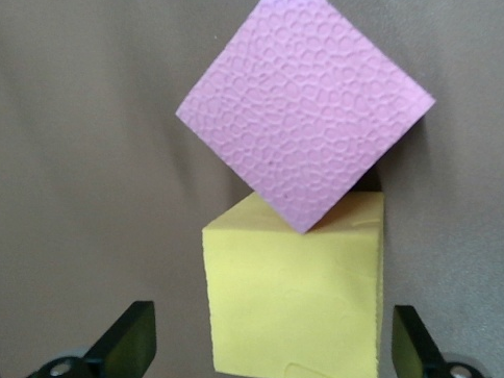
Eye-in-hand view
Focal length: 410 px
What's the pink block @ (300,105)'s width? 5.9 cm
